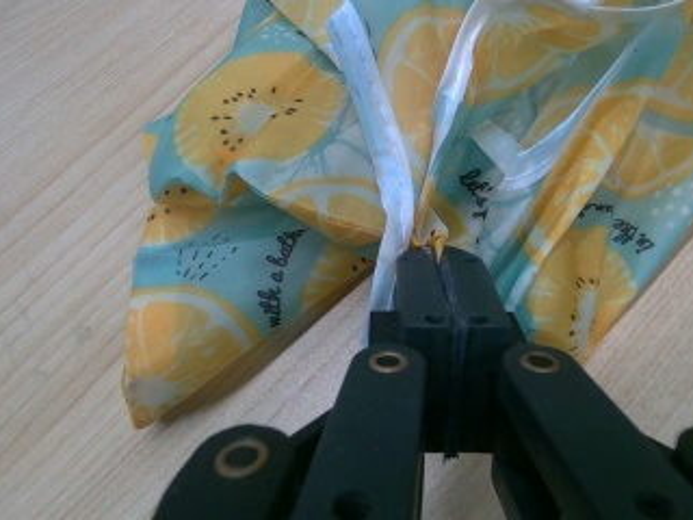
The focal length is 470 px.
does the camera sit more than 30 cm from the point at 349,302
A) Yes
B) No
B
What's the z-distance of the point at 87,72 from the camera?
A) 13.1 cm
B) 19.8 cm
B
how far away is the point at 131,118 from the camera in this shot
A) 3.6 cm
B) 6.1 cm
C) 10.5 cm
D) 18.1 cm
D
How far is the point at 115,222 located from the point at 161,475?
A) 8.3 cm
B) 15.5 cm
A
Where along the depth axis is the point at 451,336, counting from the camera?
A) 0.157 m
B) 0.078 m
B
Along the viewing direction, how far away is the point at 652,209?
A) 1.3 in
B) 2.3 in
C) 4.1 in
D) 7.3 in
C
